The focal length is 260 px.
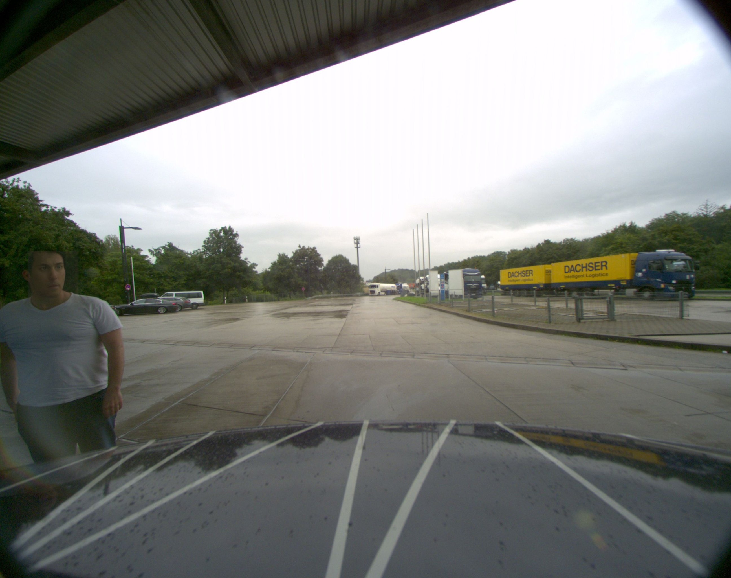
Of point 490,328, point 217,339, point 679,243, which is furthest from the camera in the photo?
point 679,243

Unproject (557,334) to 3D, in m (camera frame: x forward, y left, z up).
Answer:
(7.92, -5.88, -1.30)

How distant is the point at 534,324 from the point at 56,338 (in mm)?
11328

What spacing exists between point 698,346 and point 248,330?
45.2 feet

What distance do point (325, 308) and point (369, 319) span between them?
10.7 meters

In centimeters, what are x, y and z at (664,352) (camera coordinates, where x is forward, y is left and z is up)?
(585, -678, -137)

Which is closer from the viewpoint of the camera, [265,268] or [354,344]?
[354,344]

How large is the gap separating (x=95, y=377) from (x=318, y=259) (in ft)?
191

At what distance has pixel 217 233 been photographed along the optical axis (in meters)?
43.0

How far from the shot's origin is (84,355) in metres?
1.59

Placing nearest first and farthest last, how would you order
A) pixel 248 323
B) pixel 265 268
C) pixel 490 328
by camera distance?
1. pixel 490 328
2. pixel 248 323
3. pixel 265 268

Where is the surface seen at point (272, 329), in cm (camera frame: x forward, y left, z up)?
(1132, 419, -167)

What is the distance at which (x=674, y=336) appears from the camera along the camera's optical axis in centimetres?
681

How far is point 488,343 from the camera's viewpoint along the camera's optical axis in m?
7.38

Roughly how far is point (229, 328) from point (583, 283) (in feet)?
103

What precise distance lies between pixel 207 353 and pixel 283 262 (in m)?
50.5

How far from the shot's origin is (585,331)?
7889 millimetres

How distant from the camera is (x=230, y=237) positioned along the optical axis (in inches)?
1762

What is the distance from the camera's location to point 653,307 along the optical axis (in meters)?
8.69

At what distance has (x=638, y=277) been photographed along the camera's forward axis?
2107 centimetres

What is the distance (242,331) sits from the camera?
1094 centimetres

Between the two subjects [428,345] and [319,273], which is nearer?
[428,345]

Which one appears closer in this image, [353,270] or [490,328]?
[490,328]
